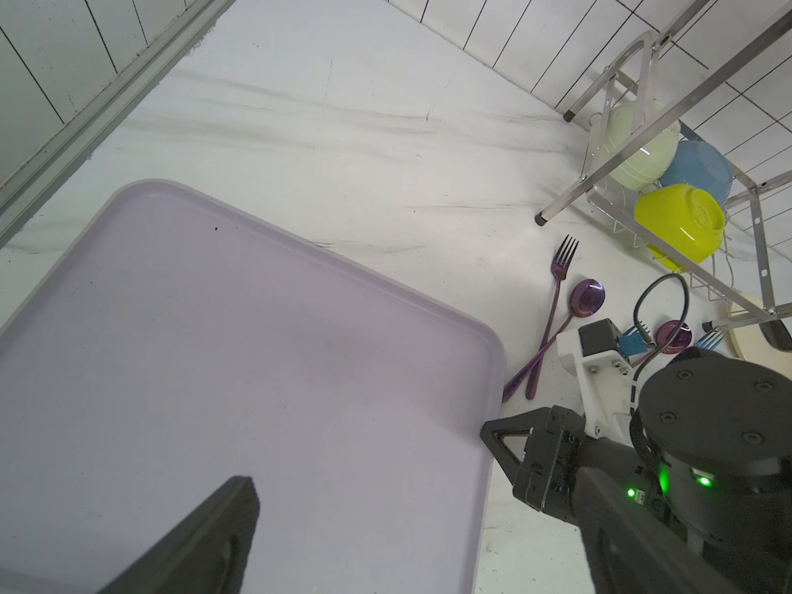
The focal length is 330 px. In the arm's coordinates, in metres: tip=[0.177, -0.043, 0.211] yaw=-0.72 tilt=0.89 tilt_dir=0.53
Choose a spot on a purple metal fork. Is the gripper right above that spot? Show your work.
Purple metal fork: at (556, 287)
Spot straight below the gripper: (303, 447)
Error right in the picture ≈ 0.295 m
Error up in the picture ≈ 0.170 m
Picture right, in the arm's axes = (cos(yaw), sin(yaw)) = (cos(-0.72), sin(-0.72)) = (0.752, -0.659)
Picture up, in the arm's axes = (-sin(yaw), cos(yaw)) = (0.659, 0.752)
Move = error right * picture right + error up * picture up = 0.295 * (0.752, -0.659) + 0.170 * (0.659, 0.752) = (0.334, -0.067) m
Goal = tip + move = (0.177, -0.043) + (0.334, -0.067) = (0.511, -0.110) m
Distance to move = sqrt(0.334^2 + (-0.067)^2) = 0.341 m
Lined up (within 0.02 m)? 0.341 >= 0.02, so no
